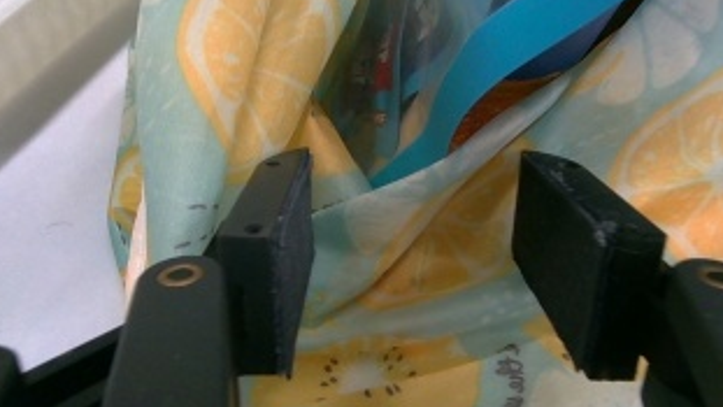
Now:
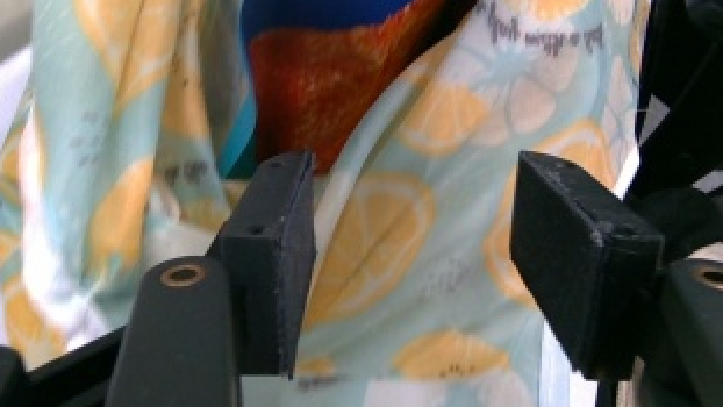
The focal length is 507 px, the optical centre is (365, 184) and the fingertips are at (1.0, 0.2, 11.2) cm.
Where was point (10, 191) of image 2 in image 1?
[129, 223]
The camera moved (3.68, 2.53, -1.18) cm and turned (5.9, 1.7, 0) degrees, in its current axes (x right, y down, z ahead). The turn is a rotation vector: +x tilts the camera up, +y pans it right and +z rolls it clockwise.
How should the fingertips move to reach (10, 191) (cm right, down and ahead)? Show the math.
In image 1: (129, 223)
Lens distortion: small
Corrected for the turn = (129, 223) rotated by (-5.9, -1.7, 0) degrees = (107, 277)
Disparity in x = 107 - 10 = 97 px
Pixels from centre = 107 - 365 = -258 px
Depth = (focal length * move right - pixels from centre * move ahead) / disparity = (507 * 3.68 - (-258) * (-1.18)) / 97 = (1865.76 - 304.44) / 97 = 1561.32 / 97 = 16.1 cm
Right of the camera ≈ -11.4 cm
Down from the camera ≈ 0.2 cm
Offset = (right, down, depth) - fingertips = (-11.4, 0.2, 16.1) - (1.0, 0.2, 11.2) = (-12.4, 0.0, 4.9) cm
Between the fingers? no
